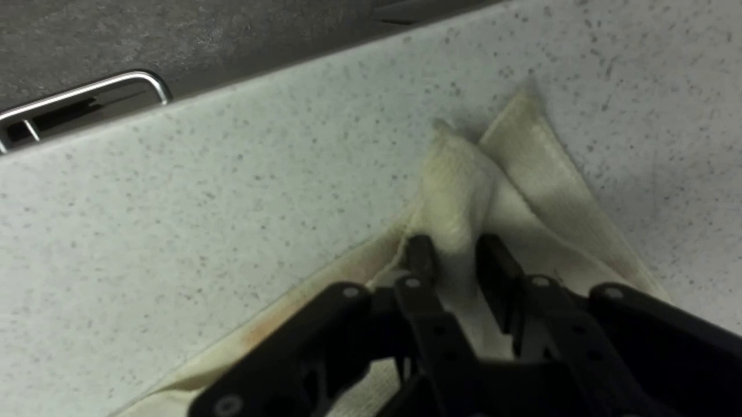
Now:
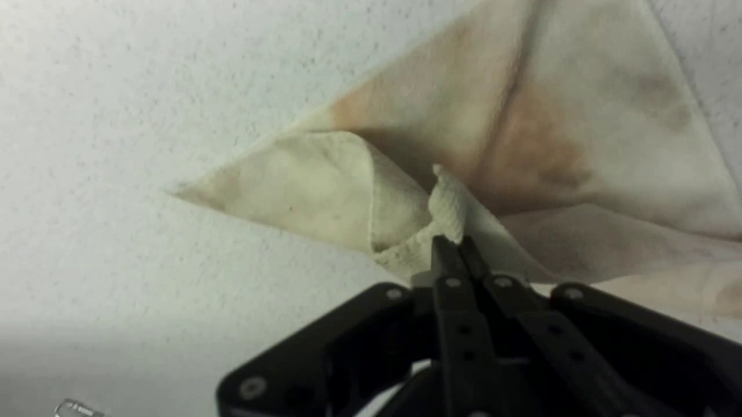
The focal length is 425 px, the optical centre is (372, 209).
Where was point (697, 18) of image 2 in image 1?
[636, 195]
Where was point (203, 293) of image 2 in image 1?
out of view
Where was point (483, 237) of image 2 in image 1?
moved
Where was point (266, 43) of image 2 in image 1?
[132, 283]
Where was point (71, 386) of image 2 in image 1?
out of view
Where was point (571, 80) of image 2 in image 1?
hidden
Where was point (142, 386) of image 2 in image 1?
out of view
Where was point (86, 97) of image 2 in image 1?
out of view
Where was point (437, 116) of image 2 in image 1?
hidden
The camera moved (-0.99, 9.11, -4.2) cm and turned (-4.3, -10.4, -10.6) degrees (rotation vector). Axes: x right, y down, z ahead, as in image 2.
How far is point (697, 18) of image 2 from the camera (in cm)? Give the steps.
Same point in image 1: (636, 195)
Lens distortion: small
Corrected for the turn = (636, 195) rotated by (4.3, 10.4, 10.6) degrees = (759, 223)
Disparity in y = 223 - 18 = 205 px
Pixels from centre = 223 - 209 = 14 px
Depth = (focal length × move down - pixels from centre × move ahead) / disparity = (425 × 9.11 - 14 × (-4.2)) / 205 = (3871.75 - (-58.8)) / 205 = 3930.55 / 205 = 19.2 cm
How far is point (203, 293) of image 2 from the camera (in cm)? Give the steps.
Same point in image 1: out of view, so can't triangulate
Depth ≈ 32.9 cm
